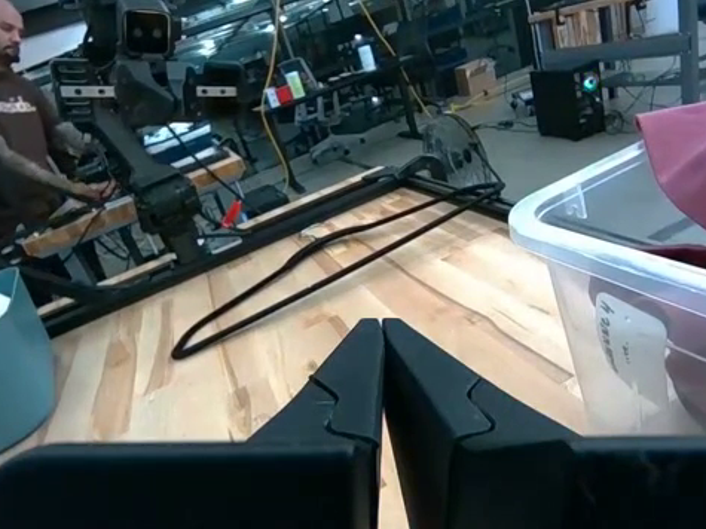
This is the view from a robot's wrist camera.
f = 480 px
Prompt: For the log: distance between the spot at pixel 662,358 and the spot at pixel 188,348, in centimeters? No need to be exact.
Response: approx. 46 cm

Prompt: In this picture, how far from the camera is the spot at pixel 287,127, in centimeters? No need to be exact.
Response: approx. 466 cm

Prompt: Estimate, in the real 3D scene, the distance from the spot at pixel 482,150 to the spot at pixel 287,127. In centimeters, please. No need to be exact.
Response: approx. 243 cm

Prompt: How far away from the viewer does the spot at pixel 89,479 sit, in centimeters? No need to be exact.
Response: approx. 3 cm

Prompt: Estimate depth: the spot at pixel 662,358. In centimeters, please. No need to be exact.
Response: approx. 18 cm

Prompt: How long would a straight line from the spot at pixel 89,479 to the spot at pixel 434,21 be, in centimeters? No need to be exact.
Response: approx. 513 cm

